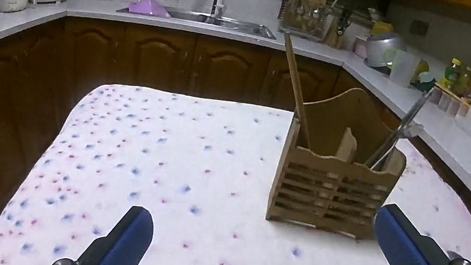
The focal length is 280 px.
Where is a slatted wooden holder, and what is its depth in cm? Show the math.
Pixel: (321, 191)
Edge pixels: (322, 229), (364, 90)
Size in pixels = √((364 - 322)² + (229 - 90)²) = 145 px
Real size ≈ 19.0 cm
Depth = focal length × real size / size in pixels = 280 × 19.0 / 145 = 36.7 cm
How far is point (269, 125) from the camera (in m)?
0.577
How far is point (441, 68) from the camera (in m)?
1.293
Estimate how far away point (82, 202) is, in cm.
28.8
